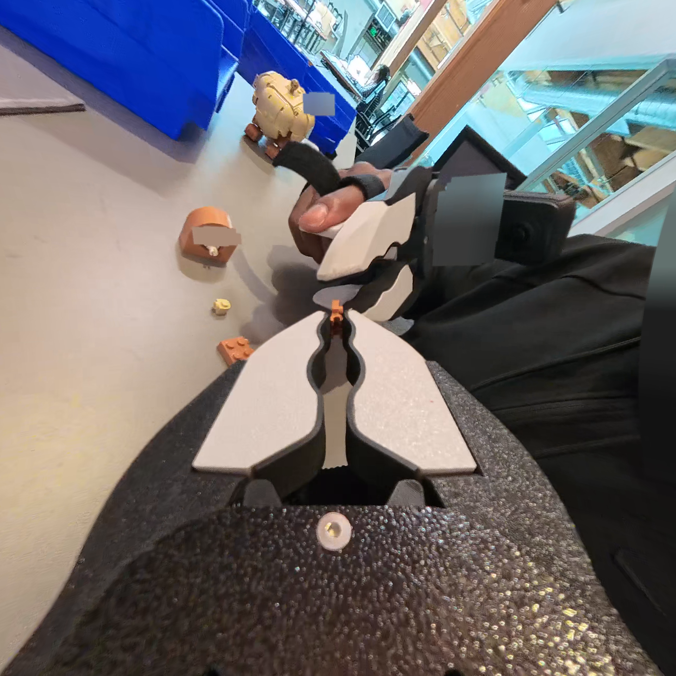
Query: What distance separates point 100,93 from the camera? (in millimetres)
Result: 232
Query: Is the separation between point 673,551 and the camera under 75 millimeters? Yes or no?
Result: no
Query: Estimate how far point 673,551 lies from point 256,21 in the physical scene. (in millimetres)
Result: 1090
